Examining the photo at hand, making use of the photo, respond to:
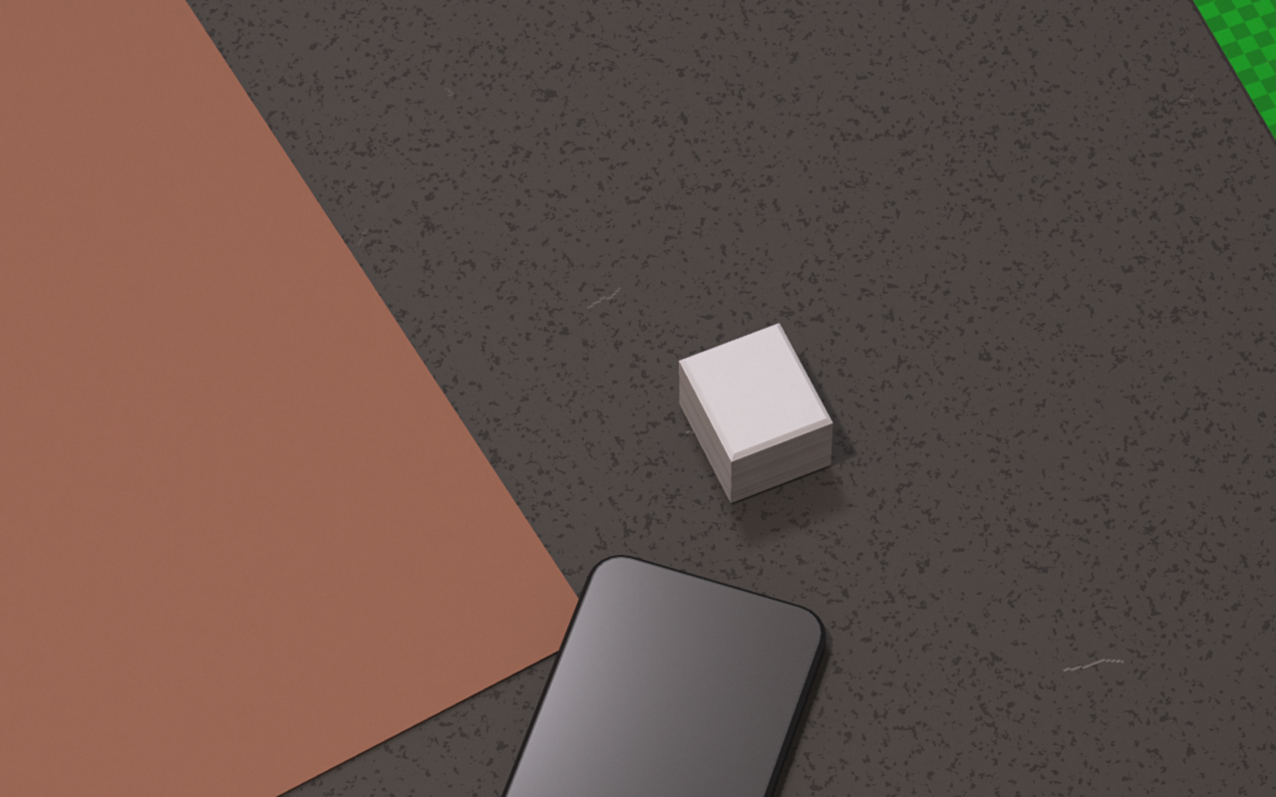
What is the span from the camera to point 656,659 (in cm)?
124.5

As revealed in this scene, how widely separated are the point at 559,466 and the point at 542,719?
0.282ft

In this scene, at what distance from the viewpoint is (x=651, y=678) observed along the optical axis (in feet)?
4.073

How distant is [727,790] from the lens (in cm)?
122.4

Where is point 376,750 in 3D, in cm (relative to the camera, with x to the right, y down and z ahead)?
(-7.2, 9.8, 124.0)

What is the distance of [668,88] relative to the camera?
53.33 inches

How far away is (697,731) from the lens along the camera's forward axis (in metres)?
1.233

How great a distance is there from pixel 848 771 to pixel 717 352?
128 mm

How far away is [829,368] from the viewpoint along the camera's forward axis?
1303 mm

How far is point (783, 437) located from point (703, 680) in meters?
0.074

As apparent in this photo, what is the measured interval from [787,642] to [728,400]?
72 mm

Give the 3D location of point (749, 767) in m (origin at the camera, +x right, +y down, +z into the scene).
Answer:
(0.030, 0.101, 1.227)

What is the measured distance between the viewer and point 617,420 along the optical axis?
4.246ft

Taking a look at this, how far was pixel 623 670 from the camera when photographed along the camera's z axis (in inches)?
48.94

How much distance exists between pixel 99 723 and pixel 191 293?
14.3 centimetres

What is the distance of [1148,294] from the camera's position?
51.77 inches

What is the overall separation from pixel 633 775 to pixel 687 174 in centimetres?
20.4

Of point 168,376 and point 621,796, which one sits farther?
point 168,376

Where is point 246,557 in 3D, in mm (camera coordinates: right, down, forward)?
(-111, 45, 1270)
